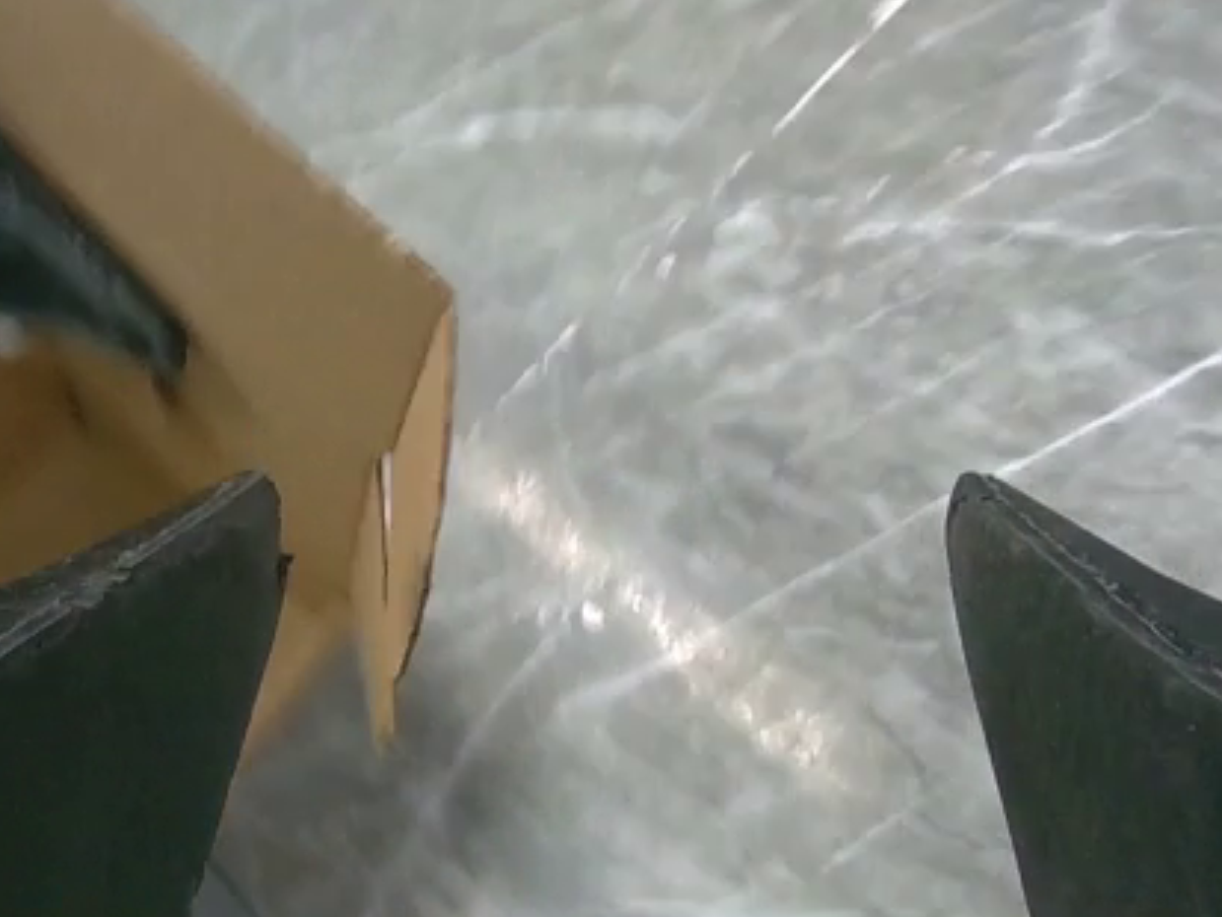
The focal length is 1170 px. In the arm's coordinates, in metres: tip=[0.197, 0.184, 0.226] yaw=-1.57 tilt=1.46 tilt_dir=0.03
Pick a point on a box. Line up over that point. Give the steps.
Box: at (42, 445)
Going straight down, the gripper lands at: (800, 844)
Gap right in the picture ≈ -0.190 m
Gap up in the picture ≈ 0.086 m
Picture right, in the arm's axes = (cos(yaw), sin(yaw)) = (cos(-1.57), sin(-1.57)) = (0.001, -1.000)
Picture up, in the arm's axes = (-sin(yaw), cos(yaw)) = (1.000, 0.001)
Move = gap right * picture right + gap up * picture up = -0.190 * (0.001, -1.000) + 0.086 * (1.000, 0.001) = (0.086, 0.190) m
New position = tip + move = (0.197, 0.184) + (0.086, 0.190) = (0.283, 0.374) m
Distance to move = sqrt(0.086^2 + 0.190^2) = 0.209 m
Lined up already (within 0.02 m)? 0.209 >= 0.02, so no
